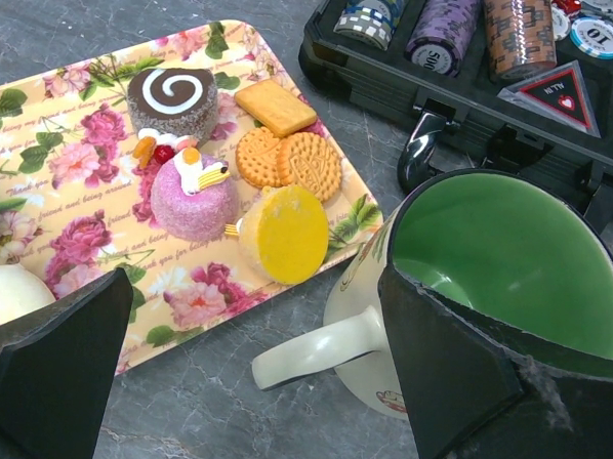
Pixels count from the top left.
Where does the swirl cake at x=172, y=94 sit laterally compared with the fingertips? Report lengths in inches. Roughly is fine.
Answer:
2 in left
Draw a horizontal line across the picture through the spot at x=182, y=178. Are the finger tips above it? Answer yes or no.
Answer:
No
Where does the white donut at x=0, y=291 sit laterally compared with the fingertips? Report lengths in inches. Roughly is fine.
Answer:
5 in left
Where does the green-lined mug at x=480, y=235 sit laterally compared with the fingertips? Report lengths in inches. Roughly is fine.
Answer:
5 in right
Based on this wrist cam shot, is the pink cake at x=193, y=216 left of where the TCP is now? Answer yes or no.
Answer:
Yes
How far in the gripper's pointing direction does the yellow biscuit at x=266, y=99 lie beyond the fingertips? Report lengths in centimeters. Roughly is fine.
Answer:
Roughly 19 cm
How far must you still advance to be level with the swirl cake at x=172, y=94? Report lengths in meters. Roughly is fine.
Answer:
Roughly 0.16 m
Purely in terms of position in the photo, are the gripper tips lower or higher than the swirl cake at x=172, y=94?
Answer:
Lower
